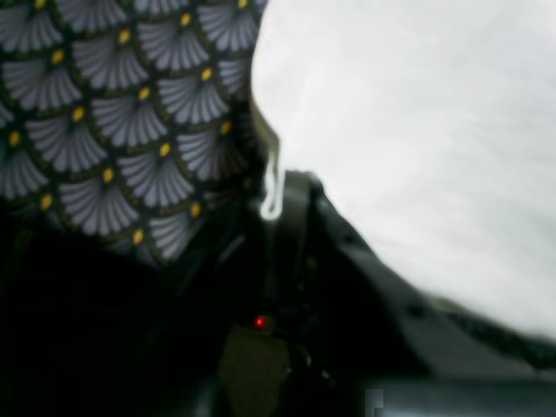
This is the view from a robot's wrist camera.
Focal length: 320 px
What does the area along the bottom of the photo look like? It is mostly very dark, with blurry black shapes and little visible detail.
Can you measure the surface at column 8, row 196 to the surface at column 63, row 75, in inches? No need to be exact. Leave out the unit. 2
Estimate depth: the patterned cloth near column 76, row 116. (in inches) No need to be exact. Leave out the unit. 5
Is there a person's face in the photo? No, there is no face in the photo.
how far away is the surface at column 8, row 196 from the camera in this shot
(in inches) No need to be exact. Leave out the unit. 5
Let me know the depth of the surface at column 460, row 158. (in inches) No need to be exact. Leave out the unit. 6
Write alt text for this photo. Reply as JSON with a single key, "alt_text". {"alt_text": "Blurry close-up of a plain white material beside a dark fan-patterned one with yellow dots, above a dark area with a small red light."}
